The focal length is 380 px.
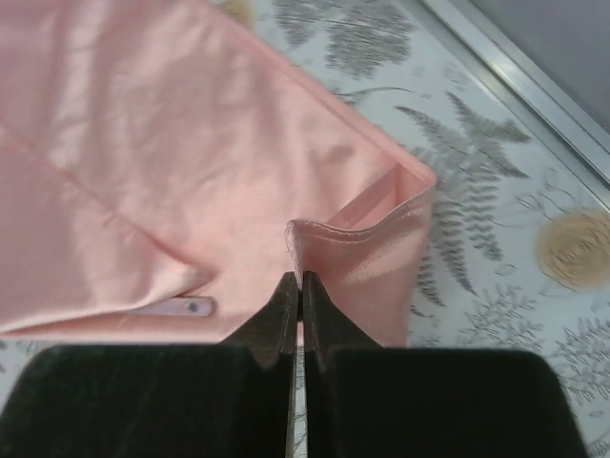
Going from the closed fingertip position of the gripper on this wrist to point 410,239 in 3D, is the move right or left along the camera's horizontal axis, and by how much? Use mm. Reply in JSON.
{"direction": "right", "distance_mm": 53}

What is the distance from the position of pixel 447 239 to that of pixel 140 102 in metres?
0.217

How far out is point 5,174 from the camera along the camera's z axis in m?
0.283

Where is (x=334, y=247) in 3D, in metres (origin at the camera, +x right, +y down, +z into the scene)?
(0.013, 0.006, 0.168)

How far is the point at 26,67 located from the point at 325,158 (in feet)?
0.791

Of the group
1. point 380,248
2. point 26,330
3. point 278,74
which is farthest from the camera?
point 26,330

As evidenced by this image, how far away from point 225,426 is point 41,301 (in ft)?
0.939

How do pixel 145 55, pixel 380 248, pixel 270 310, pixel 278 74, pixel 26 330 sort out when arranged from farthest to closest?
pixel 26 330
pixel 145 55
pixel 278 74
pixel 380 248
pixel 270 310

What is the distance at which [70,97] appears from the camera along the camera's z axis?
10.56 inches

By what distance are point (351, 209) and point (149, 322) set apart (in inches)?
6.02

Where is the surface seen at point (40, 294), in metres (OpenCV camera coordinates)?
(-0.185, 0.043, 0.258)

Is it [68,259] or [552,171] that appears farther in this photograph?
[68,259]

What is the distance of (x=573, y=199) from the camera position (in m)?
0.189

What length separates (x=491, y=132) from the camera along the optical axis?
0.198 metres

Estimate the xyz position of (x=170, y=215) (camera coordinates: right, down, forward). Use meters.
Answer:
(-0.090, -0.012, 0.248)

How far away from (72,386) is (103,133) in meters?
0.274

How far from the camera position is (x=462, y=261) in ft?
0.668

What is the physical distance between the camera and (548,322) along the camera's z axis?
19.3 centimetres

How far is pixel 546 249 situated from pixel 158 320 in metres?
0.235

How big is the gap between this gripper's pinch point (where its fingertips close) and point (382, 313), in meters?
0.058

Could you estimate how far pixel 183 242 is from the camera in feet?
0.807

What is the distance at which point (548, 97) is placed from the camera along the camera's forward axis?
19.0cm

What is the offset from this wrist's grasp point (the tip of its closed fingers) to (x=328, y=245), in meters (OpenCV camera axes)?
(0.012, -0.014, 0.018)

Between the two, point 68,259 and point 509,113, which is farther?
point 68,259

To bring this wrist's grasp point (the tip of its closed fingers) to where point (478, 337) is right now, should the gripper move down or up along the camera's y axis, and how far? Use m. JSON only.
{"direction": "down", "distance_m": 0.037}

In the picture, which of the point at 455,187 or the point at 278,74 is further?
the point at 278,74

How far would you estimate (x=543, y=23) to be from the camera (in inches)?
7.08
